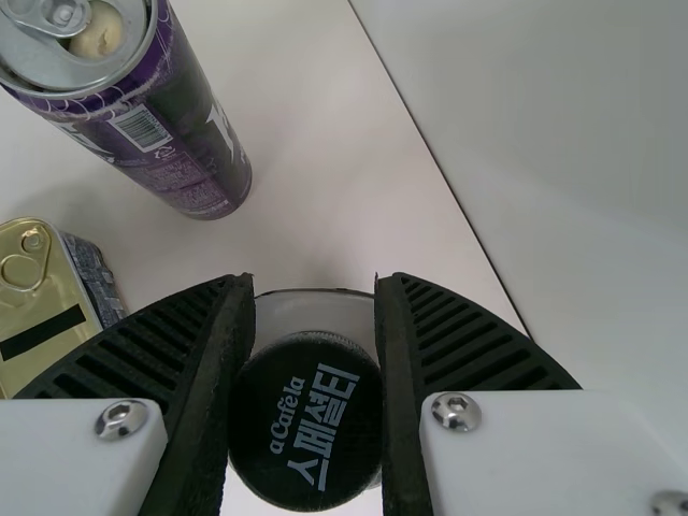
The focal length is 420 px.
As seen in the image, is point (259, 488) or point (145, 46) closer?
point (259, 488)

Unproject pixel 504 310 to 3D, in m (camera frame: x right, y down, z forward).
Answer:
(0.103, 0.034, 0.272)

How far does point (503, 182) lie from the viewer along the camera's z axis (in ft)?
0.749

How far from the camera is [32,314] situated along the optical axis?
0.215m

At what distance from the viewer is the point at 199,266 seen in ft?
0.878

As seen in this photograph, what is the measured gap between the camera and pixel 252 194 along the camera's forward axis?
276 mm

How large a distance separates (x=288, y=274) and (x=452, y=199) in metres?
0.119

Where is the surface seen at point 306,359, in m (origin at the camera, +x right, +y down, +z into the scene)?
(-0.008, 0.022, 0.093)

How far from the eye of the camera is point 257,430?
0.092m

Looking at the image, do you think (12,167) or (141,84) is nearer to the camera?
(141,84)

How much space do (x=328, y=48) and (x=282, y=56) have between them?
3.3 cm

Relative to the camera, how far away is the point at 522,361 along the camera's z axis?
80mm

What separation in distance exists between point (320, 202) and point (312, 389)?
0.645ft

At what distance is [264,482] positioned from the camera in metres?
0.091

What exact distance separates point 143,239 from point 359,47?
7.71 inches

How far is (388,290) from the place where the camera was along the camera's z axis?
10.9 centimetres

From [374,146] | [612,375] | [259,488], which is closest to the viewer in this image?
[259,488]
